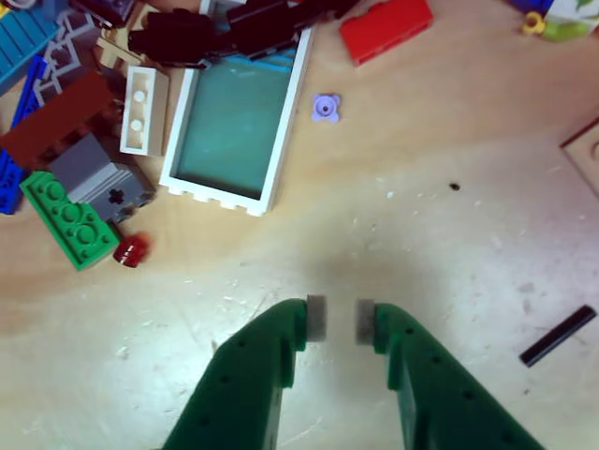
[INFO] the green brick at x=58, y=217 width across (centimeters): 2.5
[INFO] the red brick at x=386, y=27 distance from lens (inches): 5.9
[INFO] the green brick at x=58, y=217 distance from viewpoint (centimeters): 16.7
